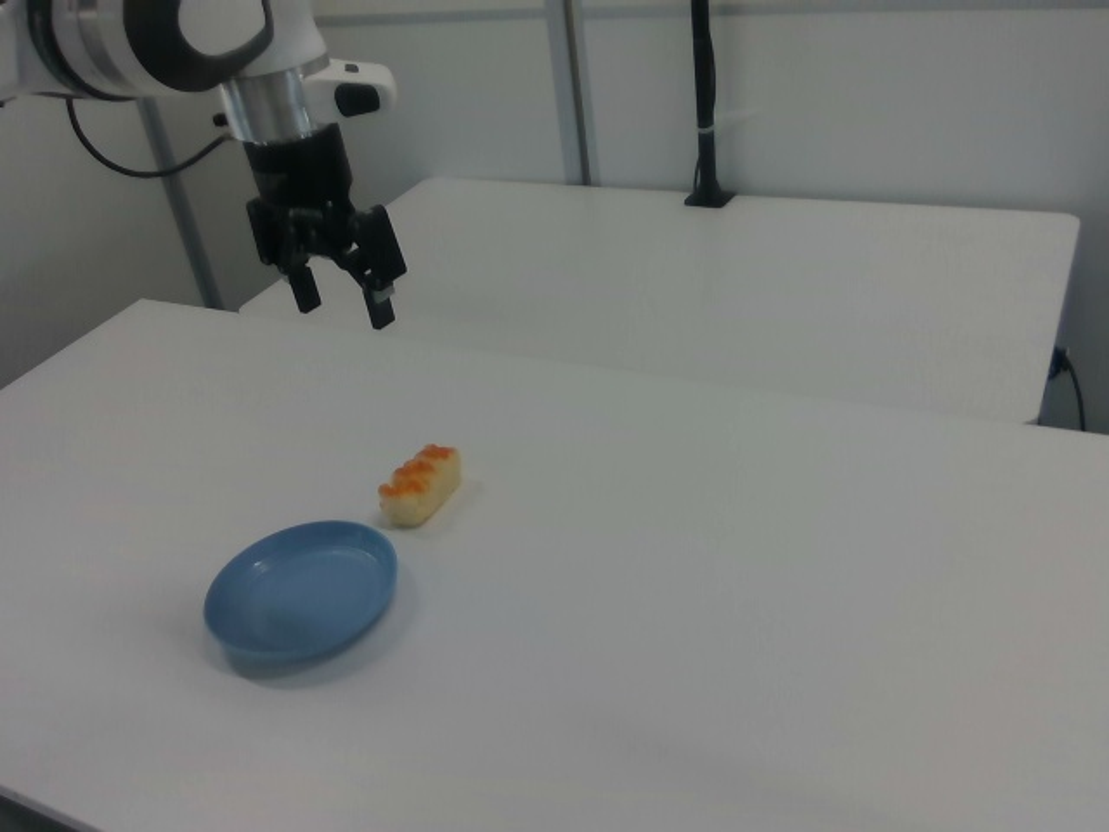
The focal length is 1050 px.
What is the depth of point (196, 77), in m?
0.692
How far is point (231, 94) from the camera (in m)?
0.772
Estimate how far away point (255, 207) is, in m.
0.884
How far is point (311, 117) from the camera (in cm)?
78.3
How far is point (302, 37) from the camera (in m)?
0.768
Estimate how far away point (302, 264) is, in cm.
91.7
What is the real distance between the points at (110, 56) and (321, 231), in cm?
21.0
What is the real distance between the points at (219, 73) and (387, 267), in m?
0.198
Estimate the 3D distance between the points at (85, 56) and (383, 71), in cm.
21.4
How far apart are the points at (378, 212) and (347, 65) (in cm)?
11.3
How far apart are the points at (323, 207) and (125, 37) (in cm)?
20.5
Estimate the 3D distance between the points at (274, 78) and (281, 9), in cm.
4.8
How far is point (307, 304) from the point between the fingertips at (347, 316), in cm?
4.5
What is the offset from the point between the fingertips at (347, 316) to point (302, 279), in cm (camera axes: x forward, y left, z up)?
0.8, 4.1, 3.3
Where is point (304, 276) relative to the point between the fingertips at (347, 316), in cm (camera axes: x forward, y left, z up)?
0.9, 4.0, 3.6
